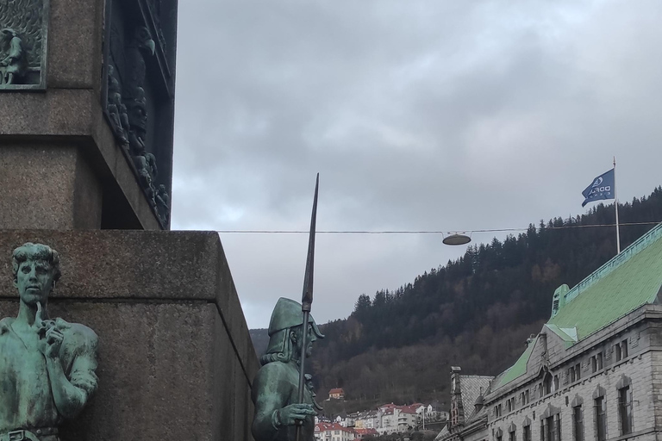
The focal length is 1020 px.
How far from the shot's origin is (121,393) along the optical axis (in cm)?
584

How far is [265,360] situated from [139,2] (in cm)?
337

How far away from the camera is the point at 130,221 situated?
8227 millimetres

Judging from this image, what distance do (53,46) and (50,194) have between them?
1.07 metres

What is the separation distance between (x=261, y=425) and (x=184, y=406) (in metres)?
0.98

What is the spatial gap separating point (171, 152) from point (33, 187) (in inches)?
163

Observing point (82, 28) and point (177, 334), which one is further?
point (82, 28)

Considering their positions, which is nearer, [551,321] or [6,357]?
[6,357]

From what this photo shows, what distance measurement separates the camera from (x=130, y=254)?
5.99 metres

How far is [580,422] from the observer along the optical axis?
5238cm

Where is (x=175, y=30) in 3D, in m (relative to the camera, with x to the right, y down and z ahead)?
(-1.71, -2.08, 11.14)

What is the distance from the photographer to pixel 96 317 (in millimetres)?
5941

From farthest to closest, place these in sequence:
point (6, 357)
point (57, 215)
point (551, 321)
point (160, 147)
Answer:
point (551, 321) → point (160, 147) → point (57, 215) → point (6, 357)

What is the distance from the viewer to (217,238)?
607 centimetres

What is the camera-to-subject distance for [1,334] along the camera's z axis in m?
5.45

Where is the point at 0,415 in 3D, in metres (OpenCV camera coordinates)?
(-1.71, 1.01, 5.27)

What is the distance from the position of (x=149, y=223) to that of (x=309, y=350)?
7.81ft

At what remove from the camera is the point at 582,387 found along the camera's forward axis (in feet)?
169

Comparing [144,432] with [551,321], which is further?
[551,321]

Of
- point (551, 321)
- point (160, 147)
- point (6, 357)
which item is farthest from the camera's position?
point (551, 321)

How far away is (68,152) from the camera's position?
6.87 meters

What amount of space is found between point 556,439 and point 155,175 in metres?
50.5

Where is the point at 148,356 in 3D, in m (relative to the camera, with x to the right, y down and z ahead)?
(-1.06, 0.79, 5.90)
